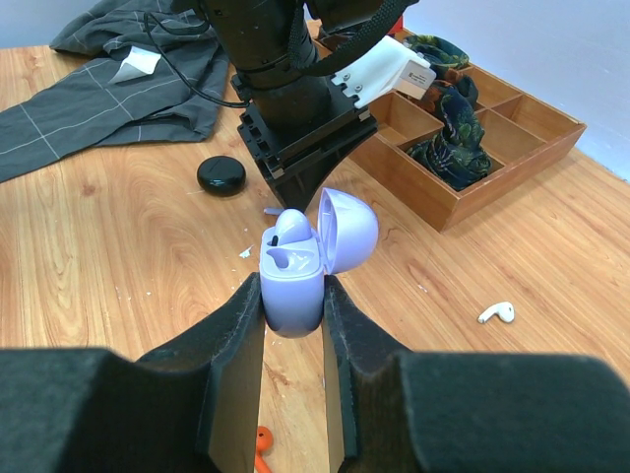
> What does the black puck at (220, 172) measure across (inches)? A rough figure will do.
That'd be about 2 in.
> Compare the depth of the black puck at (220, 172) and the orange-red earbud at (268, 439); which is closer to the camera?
The orange-red earbud is nearer.
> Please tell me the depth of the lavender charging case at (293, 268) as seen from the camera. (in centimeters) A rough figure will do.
About 12 cm.
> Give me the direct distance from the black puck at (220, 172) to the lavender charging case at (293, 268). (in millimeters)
My estimate is 288 mm.
